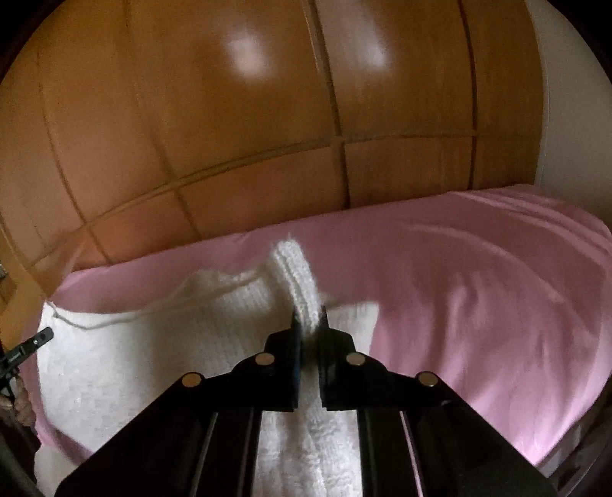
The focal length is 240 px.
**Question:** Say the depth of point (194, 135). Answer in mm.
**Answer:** 371 millimetres.

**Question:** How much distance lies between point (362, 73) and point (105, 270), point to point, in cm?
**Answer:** 79.5 centimetres.

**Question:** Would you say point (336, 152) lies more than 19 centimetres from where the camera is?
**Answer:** Yes.

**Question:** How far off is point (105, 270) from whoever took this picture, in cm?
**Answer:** 50.3 centimetres.

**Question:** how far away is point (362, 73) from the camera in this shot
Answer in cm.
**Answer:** 31.3 centimetres.

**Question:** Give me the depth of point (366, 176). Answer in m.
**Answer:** 0.447 metres.

